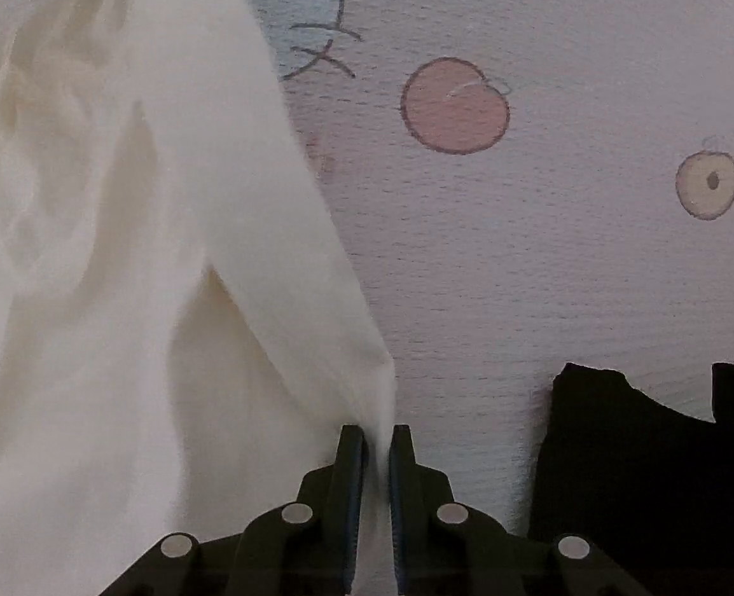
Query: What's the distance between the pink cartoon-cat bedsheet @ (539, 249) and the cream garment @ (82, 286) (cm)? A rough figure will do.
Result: about 25 cm
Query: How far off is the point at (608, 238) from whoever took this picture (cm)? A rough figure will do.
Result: about 22 cm
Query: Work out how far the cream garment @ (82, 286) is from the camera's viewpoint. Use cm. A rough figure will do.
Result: about 16 cm
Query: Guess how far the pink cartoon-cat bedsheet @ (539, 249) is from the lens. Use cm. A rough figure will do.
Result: about 21 cm
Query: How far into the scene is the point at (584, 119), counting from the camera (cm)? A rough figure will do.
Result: about 21 cm
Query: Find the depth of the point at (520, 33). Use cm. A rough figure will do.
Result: about 20 cm
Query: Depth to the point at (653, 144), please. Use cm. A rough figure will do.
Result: about 21 cm
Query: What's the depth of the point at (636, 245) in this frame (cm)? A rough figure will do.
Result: about 22 cm
